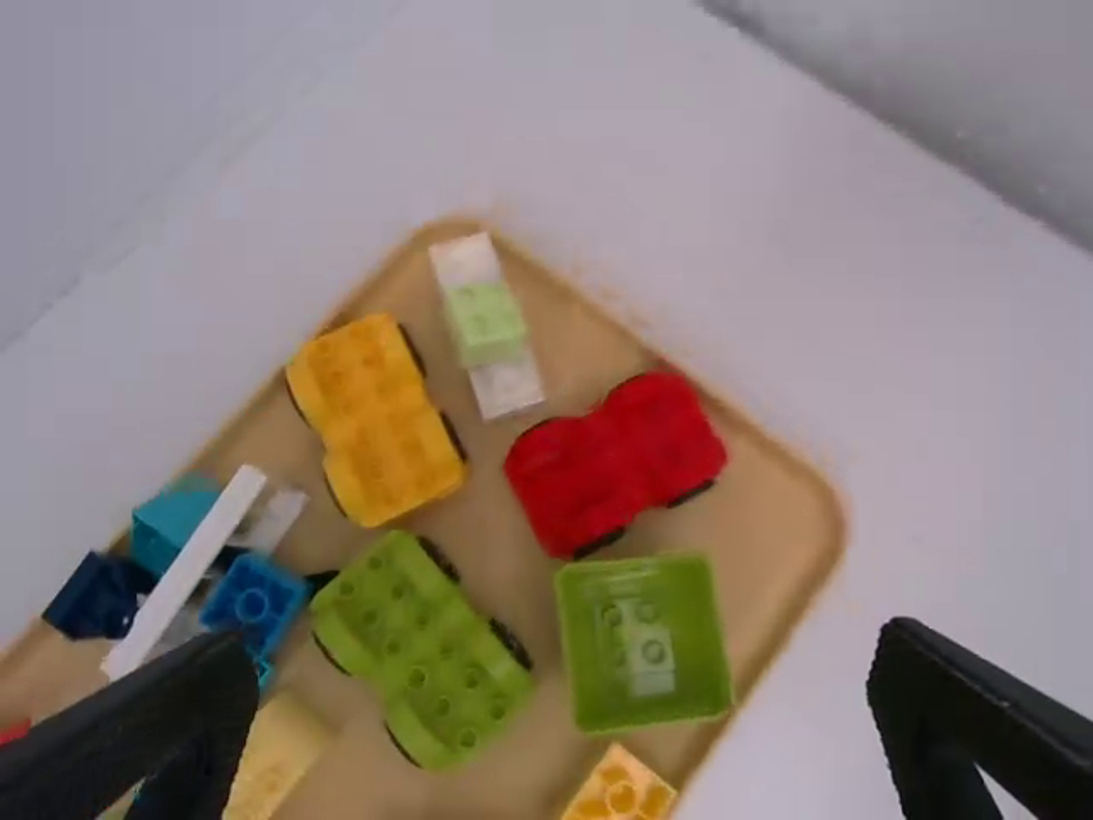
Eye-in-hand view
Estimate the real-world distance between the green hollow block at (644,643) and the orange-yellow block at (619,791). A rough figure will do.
6 centimeters.
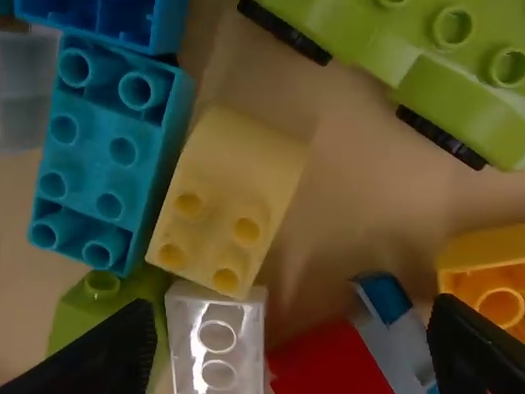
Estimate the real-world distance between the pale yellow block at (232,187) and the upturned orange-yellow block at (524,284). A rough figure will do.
9 centimeters.
